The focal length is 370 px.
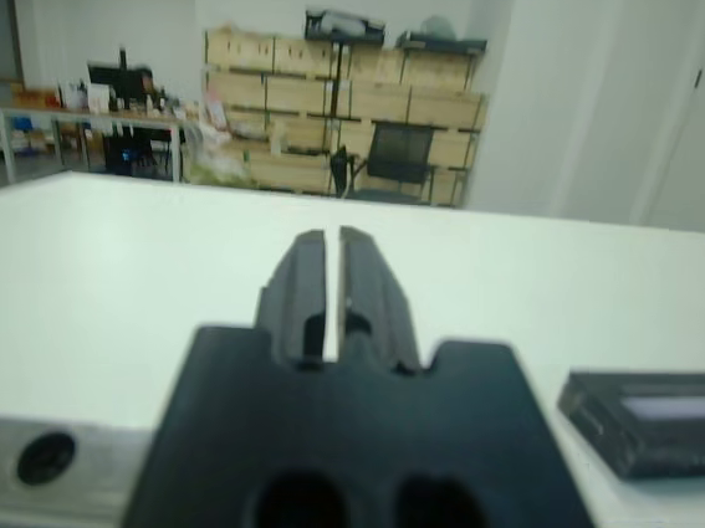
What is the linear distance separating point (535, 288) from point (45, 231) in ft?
1.74

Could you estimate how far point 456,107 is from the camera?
2.57 metres

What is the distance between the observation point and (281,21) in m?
2.88

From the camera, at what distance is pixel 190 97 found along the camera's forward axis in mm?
3226

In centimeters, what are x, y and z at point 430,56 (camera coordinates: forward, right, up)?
(271.2, 56.4, 150.6)

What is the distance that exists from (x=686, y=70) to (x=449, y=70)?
4.667 feet

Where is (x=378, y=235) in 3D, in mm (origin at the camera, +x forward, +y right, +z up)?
(508, 36, 39)

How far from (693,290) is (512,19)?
250.7 cm

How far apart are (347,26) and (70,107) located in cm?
218.7

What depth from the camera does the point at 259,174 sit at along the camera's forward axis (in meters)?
2.60

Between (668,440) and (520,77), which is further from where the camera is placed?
(520,77)

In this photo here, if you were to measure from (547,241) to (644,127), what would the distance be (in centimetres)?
254.3

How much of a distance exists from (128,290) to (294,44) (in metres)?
2.92

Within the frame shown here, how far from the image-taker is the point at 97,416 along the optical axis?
6.66 inches

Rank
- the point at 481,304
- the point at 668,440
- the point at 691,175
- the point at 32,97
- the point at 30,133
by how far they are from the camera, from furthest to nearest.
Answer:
the point at 30,133, the point at 32,97, the point at 691,175, the point at 481,304, the point at 668,440

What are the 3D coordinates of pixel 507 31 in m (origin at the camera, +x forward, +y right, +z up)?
(2.357, 0.967, 1.453)

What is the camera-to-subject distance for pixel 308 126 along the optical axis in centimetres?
279.8

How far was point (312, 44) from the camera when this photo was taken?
267.6cm

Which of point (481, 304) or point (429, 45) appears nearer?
point (481, 304)

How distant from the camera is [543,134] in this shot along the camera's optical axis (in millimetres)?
2507

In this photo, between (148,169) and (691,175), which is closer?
(691,175)

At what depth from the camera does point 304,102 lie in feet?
9.03

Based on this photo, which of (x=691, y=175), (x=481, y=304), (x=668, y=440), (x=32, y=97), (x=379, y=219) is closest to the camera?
(x=668, y=440)
